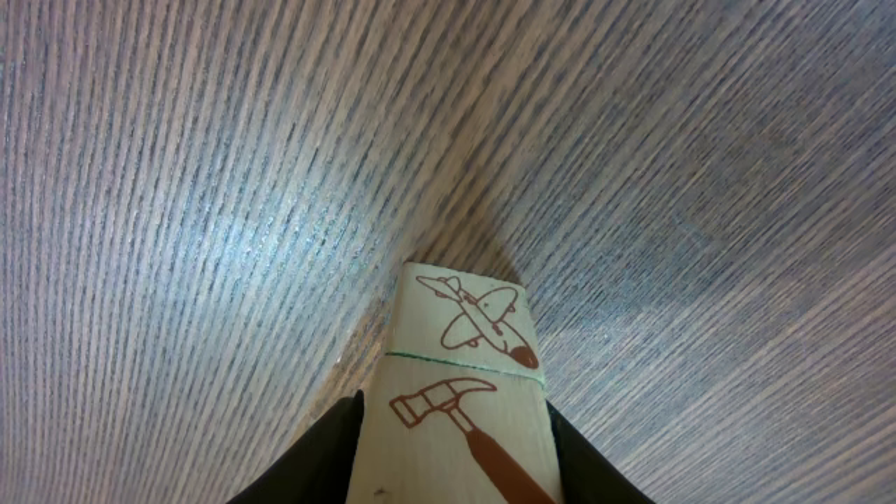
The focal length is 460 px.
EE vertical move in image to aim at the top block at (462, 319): up
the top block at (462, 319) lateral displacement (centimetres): right by 0.4
